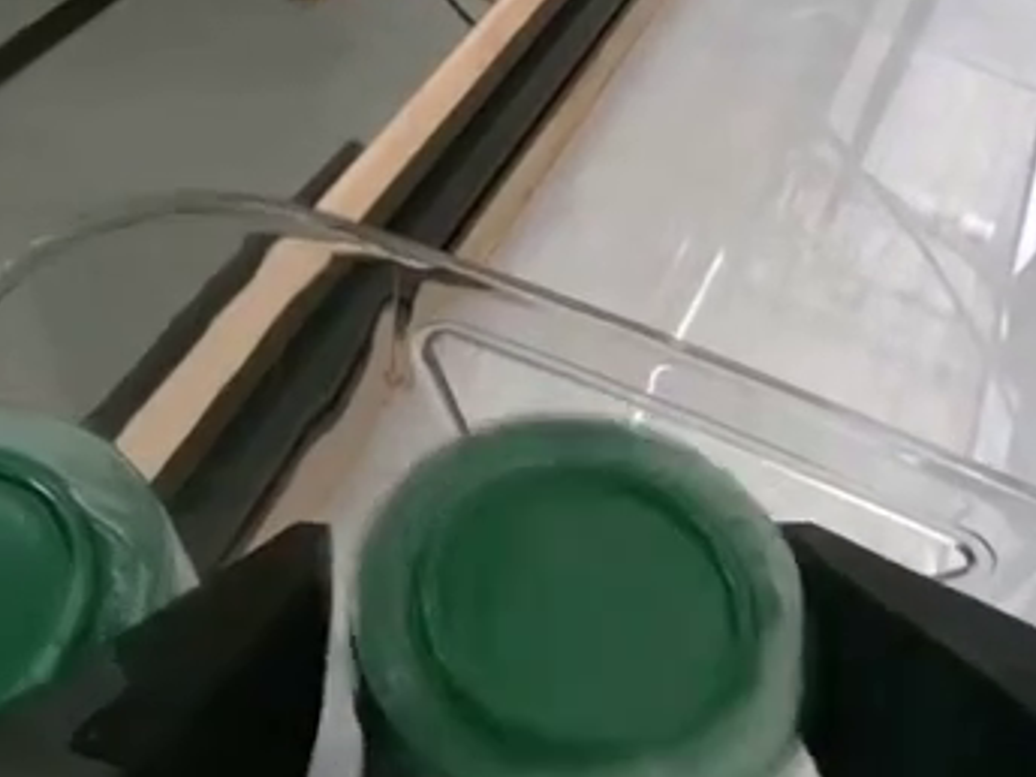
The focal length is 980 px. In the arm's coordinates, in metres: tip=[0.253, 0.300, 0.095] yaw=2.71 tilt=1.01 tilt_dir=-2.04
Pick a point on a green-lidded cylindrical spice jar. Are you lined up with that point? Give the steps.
Green-lidded cylindrical spice jar: at (582, 606)
Spot straight below the gripper: (556, 562)
Error right in the image ≈ -0.001 m
Error up in the image ≈ -0.015 m
Image right, in the arm's axes = (cos(yaw), sin(yaw)) = (cos(2.71), sin(2.71)) = (-0.908, 0.418)
Image up, in the arm's axes = (-sin(yaw), cos(yaw)) = (-0.418, -0.908)
Move = error right * image right + error up * image up = -0.001 * (-0.908, 0.418) + (-0.015) * (-0.418, -0.908) = (0.007, 0.013) m
Target = tip + move = (0.253, 0.300) + (0.007, 0.013) = (0.260, 0.313) m
Distance to move = sqrt(0.007^2 + 0.013^2) = 0.015 m
Lined up (within 0.02 m)? 0.015 < 0.02, so yes
